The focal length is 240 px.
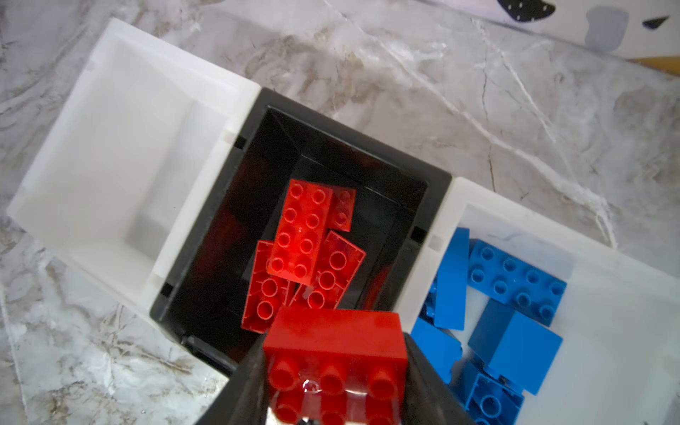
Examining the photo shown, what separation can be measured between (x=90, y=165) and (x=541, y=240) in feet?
0.97

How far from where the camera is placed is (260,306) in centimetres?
18.1

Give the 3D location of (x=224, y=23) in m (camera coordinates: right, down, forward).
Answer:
(-0.112, -0.177, 0.241)

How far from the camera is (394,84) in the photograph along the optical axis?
0.21 metres

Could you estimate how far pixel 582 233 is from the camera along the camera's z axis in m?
0.18

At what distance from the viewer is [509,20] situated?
0.734ft

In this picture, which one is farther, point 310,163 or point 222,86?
point 310,163

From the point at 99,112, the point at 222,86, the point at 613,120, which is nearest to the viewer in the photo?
the point at 222,86

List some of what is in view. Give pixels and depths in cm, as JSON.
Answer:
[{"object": "black bin", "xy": [438, 185], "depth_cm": 12.4}, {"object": "red lego", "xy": [335, 332], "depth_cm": 8.4}]

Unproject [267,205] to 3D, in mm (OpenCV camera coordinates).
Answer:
(-56, -4, 195)

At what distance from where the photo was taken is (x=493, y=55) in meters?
0.21

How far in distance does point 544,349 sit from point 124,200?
0.34 meters

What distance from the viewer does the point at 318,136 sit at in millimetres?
143

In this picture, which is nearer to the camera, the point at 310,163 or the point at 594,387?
the point at 594,387

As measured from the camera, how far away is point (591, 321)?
0.453 feet

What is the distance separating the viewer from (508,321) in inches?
6.07

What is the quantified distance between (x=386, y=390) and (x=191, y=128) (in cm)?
25.3

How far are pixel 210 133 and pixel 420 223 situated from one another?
207 mm
